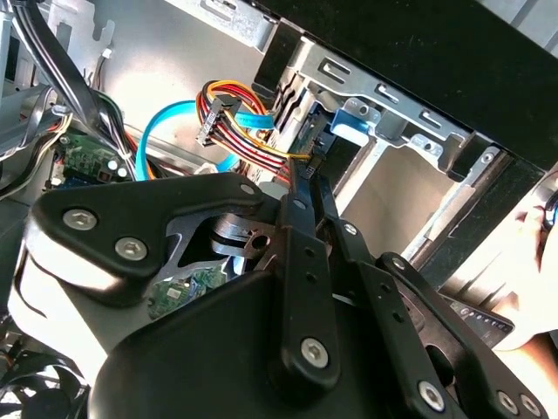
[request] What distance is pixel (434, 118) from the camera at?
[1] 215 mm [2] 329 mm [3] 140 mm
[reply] 3
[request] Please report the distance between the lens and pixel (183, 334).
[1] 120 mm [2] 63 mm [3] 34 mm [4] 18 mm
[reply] 2
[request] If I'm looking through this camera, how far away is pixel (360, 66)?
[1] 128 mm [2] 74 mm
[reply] 1
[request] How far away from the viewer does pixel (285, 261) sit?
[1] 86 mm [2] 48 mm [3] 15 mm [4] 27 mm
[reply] 1
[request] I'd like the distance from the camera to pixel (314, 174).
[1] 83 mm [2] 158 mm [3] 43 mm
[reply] 2
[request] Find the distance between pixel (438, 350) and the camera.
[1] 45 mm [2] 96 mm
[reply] 2
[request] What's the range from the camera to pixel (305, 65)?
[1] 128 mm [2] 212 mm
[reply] 1
